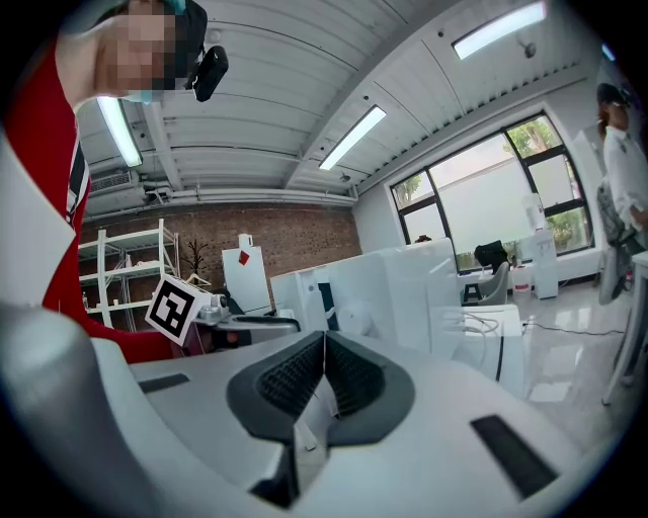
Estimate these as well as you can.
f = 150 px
The spot at (281, 176) is how far from the camera in meters? A rough figure will do.
2.6
The spot at (207, 203) is how far from the camera in meters? A rough figure will do.
2.2
The spot at (282, 164) is how far from the camera in meters? A rough figure will do.
2.3
The spot at (301, 249) is how far from the camera in meters? A rough figure will do.
3.0
The spot at (207, 180) is how far from the camera in meters? A rough figure will do.
2.1
quick q: the spot at (367, 301) under 0.26 meters from the cam?
yes
